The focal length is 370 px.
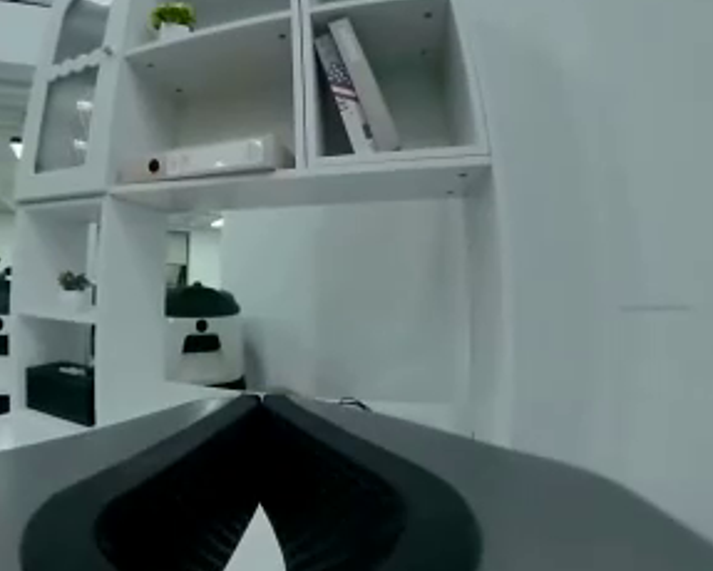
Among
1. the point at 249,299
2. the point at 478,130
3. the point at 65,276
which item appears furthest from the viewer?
the point at 249,299

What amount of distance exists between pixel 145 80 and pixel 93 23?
20.2 cm

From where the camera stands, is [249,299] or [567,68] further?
[249,299]

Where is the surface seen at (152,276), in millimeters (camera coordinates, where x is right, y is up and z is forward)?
(-442, 7, 743)

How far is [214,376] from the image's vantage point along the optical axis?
1.44 m

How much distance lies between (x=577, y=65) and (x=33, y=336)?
4.152 ft

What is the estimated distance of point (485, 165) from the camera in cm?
51.7

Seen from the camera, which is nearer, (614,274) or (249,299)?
(614,274)

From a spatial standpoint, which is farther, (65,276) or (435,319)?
(435,319)

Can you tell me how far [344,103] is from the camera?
0.55m

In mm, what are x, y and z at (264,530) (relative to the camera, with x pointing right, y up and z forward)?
(-105, -326, 455)

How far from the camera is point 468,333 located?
2.693ft

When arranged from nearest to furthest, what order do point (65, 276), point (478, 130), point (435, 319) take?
point (478, 130) < point (65, 276) < point (435, 319)

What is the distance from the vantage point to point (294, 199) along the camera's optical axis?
693 mm

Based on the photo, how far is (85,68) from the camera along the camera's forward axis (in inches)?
22.22

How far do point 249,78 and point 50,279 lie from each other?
67.7 centimetres

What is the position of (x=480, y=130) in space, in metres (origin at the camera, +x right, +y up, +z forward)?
(0.187, 0.216, 0.513)

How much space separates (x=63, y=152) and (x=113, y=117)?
5.98 inches

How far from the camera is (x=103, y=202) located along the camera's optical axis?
58.3cm

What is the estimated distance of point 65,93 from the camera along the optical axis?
22.78 inches

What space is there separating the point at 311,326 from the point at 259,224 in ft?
1.85

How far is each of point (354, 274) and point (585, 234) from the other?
634mm

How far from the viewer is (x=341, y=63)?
1.803ft
